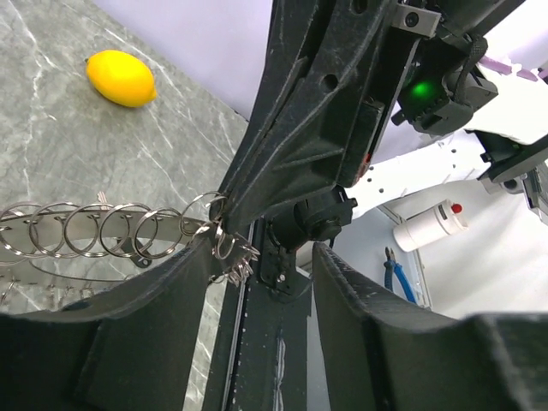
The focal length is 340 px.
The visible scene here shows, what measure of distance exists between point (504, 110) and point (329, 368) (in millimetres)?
364

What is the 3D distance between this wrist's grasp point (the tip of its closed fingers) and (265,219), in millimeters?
407

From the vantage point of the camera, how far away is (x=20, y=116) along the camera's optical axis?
368mm

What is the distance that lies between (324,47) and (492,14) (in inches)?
5.50

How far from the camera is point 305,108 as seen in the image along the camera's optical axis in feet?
0.481

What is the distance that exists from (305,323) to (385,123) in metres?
0.396

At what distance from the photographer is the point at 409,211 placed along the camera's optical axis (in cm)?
99.7

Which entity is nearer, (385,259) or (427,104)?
(427,104)

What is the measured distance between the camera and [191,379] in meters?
0.359

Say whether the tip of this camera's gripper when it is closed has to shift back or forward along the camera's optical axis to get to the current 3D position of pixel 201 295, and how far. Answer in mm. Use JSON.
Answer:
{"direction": "back", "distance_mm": 21}

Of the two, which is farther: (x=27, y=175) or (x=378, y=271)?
(x=378, y=271)

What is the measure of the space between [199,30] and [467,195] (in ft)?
2.775

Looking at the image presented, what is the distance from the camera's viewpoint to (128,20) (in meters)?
0.601

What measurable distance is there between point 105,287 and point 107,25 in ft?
1.420

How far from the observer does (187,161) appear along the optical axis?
1.680 feet

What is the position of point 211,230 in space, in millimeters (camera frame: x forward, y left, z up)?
(143, 26, -10)

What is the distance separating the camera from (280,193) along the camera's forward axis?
173mm

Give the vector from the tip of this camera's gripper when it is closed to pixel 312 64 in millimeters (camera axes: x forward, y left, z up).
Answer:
(5, -24, 84)

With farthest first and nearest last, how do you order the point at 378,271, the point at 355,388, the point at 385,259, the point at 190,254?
the point at 385,259
the point at 378,271
the point at 190,254
the point at 355,388

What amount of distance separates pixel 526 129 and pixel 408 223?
530mm

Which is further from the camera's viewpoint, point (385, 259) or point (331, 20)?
point (385, 259)

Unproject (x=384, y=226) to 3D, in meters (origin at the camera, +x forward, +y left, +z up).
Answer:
(0.886, -0.294, -0.050)

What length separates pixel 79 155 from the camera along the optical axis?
0.395m

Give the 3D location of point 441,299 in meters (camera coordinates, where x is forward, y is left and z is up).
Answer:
(1.403, -0.710, -0.386)

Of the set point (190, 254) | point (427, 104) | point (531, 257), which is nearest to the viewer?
point (190, 254)

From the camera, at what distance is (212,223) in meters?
0.144

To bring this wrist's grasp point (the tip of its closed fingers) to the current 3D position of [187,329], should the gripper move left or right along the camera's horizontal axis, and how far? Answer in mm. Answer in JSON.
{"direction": "left", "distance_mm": 22}
